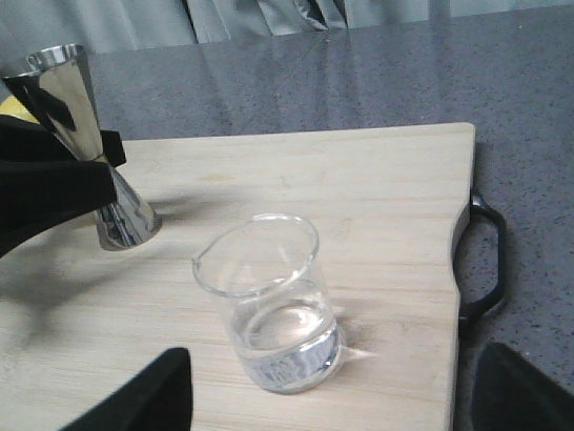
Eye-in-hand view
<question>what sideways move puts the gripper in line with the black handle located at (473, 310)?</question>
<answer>right 6 centimetres</answer>
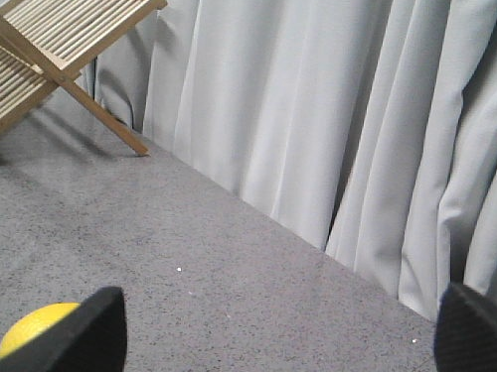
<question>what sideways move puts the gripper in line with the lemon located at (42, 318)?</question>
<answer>left 16 centimetres</answer>
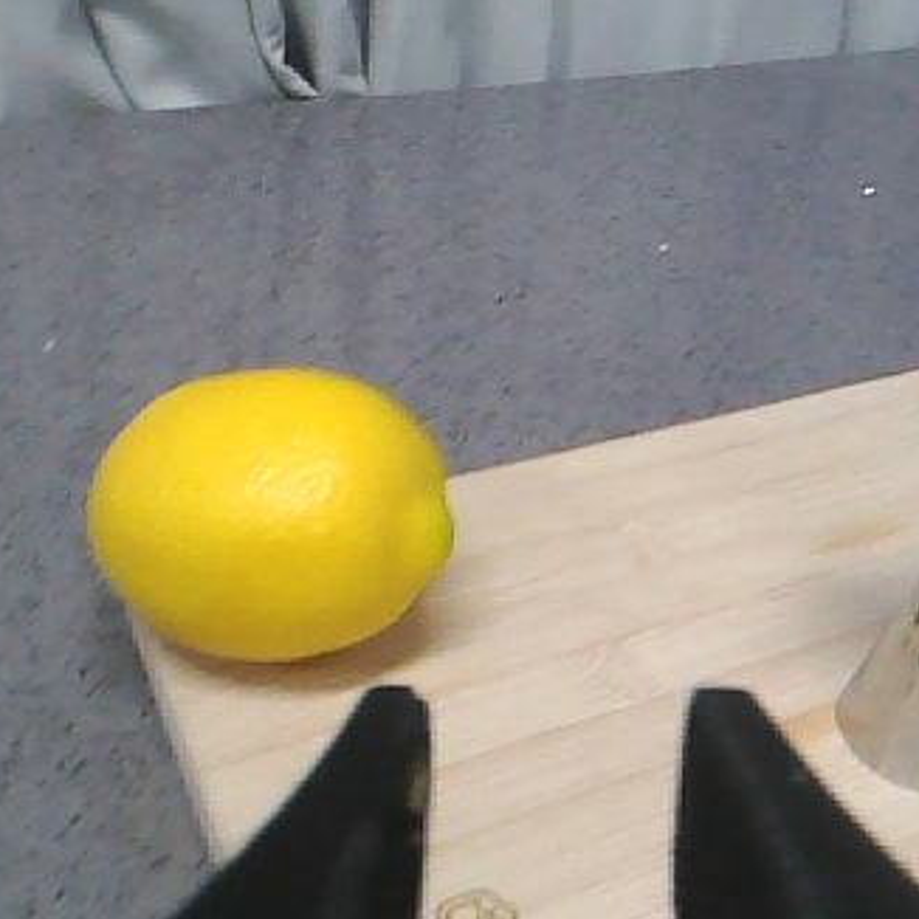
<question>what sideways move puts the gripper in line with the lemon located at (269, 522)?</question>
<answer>left 6 centimetres</answer>
